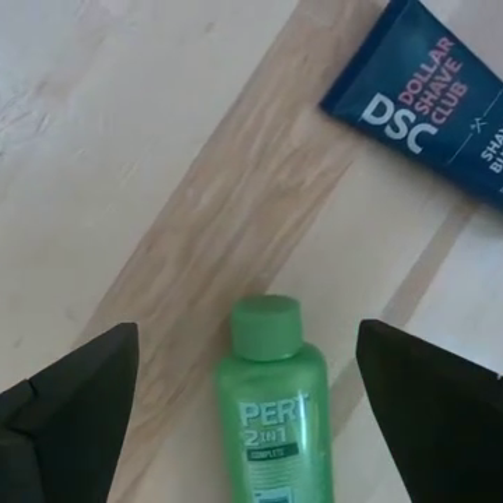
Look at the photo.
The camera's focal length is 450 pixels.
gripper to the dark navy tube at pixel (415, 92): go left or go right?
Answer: right
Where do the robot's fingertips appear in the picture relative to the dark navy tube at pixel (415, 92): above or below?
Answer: Below.
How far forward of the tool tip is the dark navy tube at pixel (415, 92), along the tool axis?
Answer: Roughly 6.0cm.
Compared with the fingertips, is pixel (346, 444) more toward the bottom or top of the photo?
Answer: Bottom.
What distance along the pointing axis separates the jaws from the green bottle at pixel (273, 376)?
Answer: About 2.2cm.
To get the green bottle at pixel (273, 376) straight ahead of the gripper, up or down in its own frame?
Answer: Down.
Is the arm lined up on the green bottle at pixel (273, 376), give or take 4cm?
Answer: yep
